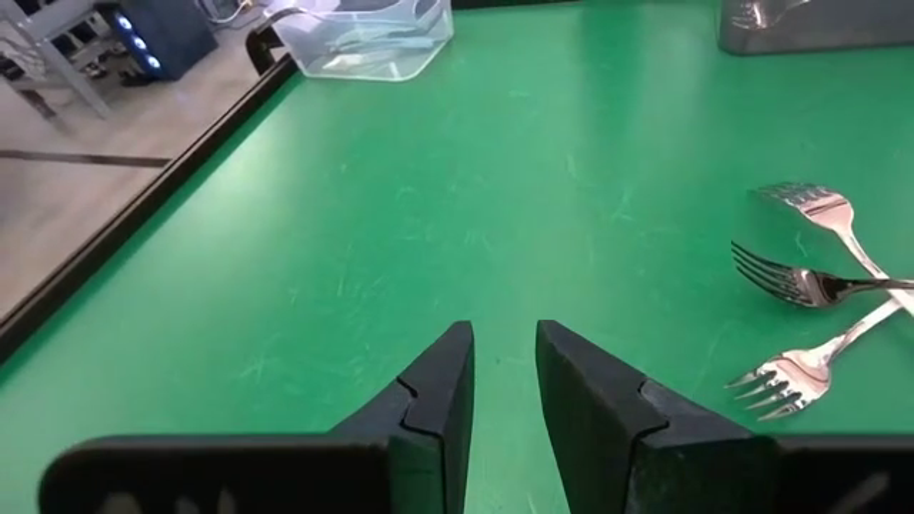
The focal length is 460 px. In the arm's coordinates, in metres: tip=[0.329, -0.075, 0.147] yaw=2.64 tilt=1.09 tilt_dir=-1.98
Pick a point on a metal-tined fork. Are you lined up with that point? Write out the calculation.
Metal-tined fork: at (810, 287)
Going straight down, the gripper lands at: (542, 510)
Error right in the picture ≈ 0.156 m
Error up in the picture ≈ 0.095 m
Picture right, in the arm's axes = (cos(yaw), sin(yaw)) = (cos(2.64), sin(2.64)) = (-0.877, 0.481)
Picture up, in the arm's axes = (-sin(yaw), cos(yaw)) = (-0.481, -0.877)
Move = error right * picture right + error up * picture up = 0.156 * (-0.877, 0.481) + 0.095 * (-0.481, -0.877) = (-0.183, -0.008) m
New position = tip + move = (0.329, -0.075) + (-0.183, -0.008) = (0.146, -0.083) m
Distance to move = sqrt((-0.183)^2 + (-0.008)^2) = 0.183 m
Lined up (within 0.02 m)? 0.183 >= 0.02, so no
